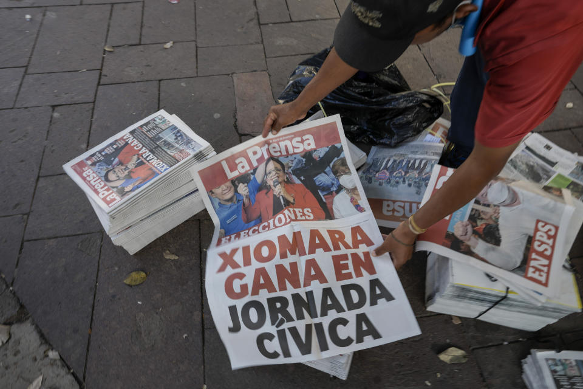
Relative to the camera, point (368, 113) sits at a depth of one hundred twelve centimetres.
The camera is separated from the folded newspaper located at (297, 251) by ninety-three centimetres.
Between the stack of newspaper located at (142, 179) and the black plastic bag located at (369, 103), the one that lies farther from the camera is the black plastic bag.
